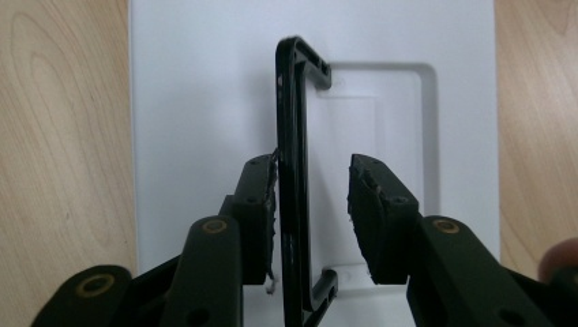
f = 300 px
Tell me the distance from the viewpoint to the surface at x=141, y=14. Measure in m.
0.129 m

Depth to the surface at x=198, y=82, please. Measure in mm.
132 mm

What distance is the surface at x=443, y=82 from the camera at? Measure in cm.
14.3 cm

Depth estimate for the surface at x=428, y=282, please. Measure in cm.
6.5 cm

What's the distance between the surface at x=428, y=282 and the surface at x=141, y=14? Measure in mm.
148 mm

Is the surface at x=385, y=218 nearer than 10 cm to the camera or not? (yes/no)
Yes

